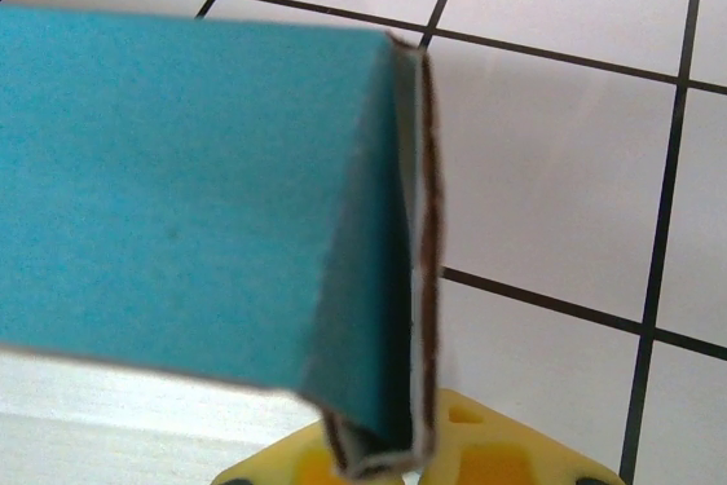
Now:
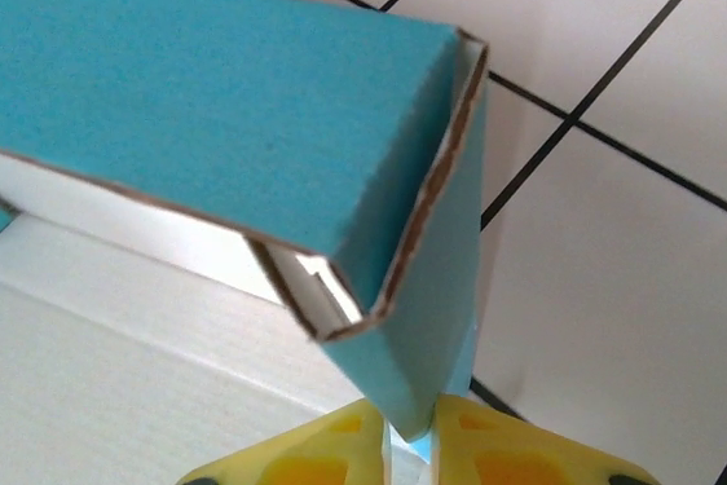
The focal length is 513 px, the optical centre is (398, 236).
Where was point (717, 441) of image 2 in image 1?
[640, 235]
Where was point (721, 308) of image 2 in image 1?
[604, 136]
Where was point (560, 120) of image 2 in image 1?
[420, 35]
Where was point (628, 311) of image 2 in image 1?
[535, 163]
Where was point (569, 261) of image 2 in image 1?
[473, 141]
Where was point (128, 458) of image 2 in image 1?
[115, 477]
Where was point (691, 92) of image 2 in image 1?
out of view
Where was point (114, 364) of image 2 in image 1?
[60, 395]
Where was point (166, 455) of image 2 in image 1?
[156, 456]
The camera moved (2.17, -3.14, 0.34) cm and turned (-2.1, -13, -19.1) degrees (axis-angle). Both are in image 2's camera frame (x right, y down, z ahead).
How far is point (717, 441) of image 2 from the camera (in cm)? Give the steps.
Match in image 1: (640, 235)
Lens distortion: small
Without the rotation = (640, 235) rotated by (2.1, 13, 19.1) degrees = (787, 327)
Parallax in y = 327 - 441 = -114 px
Pixels from centre = 327 - 236 = 91 px
Depth = (focal length * move down - pixels from centre * move ahead) / parallax = (513 * (-3.14) - 91 * 0.34) / (-114) = (-1610.82 - 30.94) / (-114) = -1641.76 / (-114) = 14.4 cm
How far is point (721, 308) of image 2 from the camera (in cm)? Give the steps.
Match in image 1: (604, 136)
Lens distortion: small
Without the rotation = (604, 136) rotated by (2.1, 13, 19.1) degrees = (785, 206)
Parallax in y = 206 - 308 = -102 px
Pixels from centre = 206 - 236 = -30 px
Depth = (focal length * move down - pixels from centre * move ahead) / parallax = (513 * (-3.14) - (-30) * 0.34) / (-102) = (-1610.82 - (-10.2)) / (-102) = -1600.62 / (-102) = 15.7 cm
